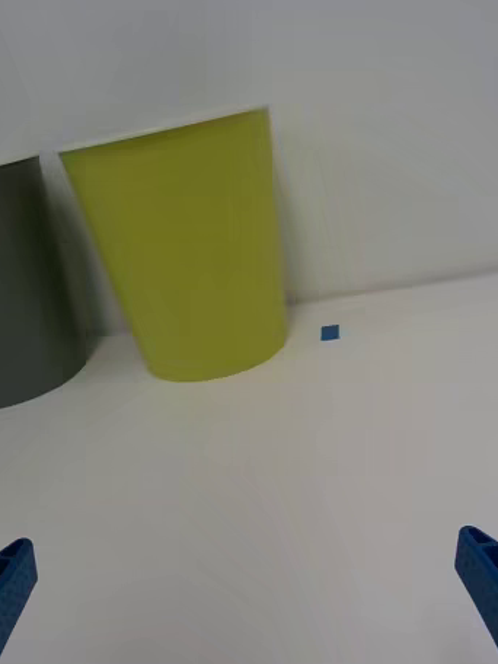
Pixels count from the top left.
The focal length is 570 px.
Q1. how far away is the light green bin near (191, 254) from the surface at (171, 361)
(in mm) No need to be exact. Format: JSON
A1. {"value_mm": 114}

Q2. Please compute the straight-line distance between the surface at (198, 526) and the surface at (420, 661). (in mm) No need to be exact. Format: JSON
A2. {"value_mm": 160}

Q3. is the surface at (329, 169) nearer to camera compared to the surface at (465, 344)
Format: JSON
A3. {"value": false}

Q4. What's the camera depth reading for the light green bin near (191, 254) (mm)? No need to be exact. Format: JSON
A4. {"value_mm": 498}

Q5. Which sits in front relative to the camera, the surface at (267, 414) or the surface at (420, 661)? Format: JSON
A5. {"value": "surface at (420, 661)"}

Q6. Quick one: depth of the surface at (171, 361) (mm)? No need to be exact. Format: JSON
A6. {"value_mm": 555}

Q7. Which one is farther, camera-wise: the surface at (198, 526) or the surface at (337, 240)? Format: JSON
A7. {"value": "surface at (337, 240)"}

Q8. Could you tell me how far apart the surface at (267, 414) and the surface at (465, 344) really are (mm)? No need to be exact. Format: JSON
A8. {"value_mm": 196}

